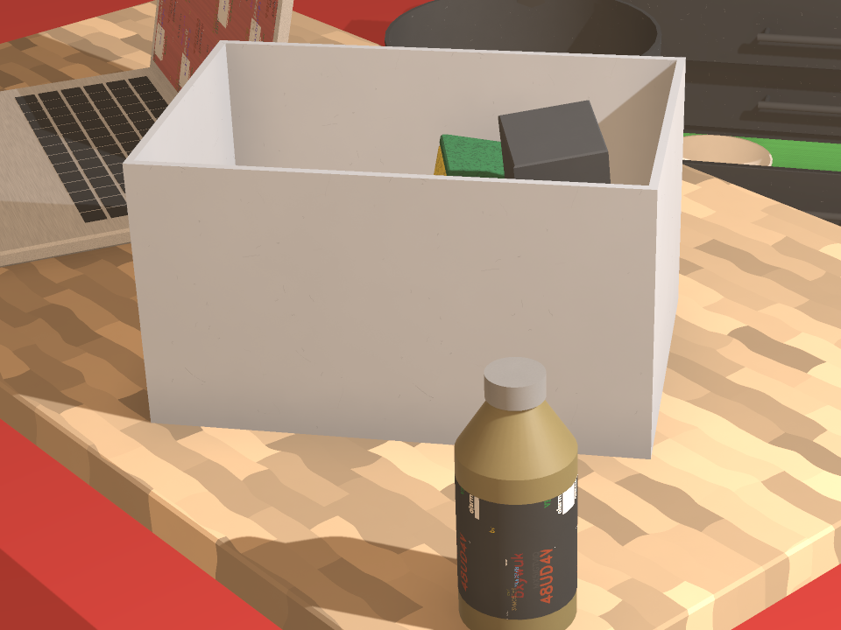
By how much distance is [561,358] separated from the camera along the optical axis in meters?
1.14

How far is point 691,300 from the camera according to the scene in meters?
1.33

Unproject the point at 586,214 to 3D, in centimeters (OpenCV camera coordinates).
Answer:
(9.0, -5.4, 109.6)

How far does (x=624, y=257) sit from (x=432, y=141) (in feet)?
0.80

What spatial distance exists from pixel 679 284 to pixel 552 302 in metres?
0.25

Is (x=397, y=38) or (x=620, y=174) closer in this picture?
(x=620, y=174)

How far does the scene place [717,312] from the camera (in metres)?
1.32

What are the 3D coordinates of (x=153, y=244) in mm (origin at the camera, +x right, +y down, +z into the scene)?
(-153, -40, 1157)

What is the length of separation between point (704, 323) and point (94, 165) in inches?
19.69

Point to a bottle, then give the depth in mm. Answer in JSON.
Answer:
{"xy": [516, 507], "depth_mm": 974}

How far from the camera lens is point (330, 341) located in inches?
45.85

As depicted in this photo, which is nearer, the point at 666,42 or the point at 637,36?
the point at 637,36

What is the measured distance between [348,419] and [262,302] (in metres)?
0.09

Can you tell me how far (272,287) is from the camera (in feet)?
3.79

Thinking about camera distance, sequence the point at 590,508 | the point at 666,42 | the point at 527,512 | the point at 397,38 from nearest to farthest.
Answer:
the point at 527,512 → the point at 590,508 → the point at 397,38 → the point at 666,42

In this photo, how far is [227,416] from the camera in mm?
1203

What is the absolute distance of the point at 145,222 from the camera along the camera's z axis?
3.776 ft

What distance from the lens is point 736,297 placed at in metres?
1.33
